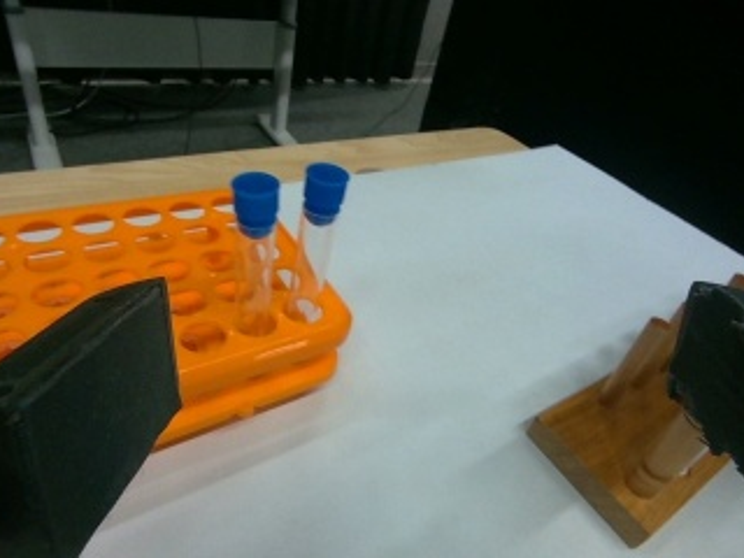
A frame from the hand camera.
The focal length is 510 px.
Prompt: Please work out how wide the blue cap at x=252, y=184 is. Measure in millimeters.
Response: 14

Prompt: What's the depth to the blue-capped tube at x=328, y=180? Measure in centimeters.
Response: 18.8

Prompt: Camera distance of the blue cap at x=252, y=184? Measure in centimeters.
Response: 17.3

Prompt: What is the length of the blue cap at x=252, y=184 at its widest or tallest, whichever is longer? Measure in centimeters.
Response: 2.2

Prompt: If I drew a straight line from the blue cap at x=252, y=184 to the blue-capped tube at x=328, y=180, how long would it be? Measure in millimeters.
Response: 29

